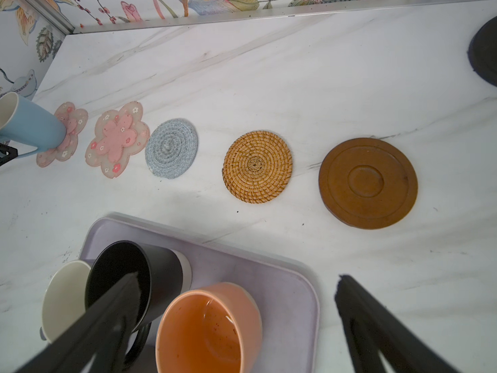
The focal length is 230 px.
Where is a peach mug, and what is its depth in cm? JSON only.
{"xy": [209, 334], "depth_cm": 28.1}
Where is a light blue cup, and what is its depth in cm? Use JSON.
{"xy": [19, 120], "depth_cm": 42.2}
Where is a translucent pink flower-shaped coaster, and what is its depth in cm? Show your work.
Pixel: (122, 133)
Edges: (91, 165), (142, 109)
Size in the image = √((142 − 91)² + (165 − 109)²) = 76 px
Physical size ≈ 14.8 cm
Depth = focal length × physical size / size in the image = 230 × 14.8 / 76 = 44.8 cm
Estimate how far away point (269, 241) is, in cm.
30.4
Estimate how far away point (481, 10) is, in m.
0.31
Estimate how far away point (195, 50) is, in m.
0.47
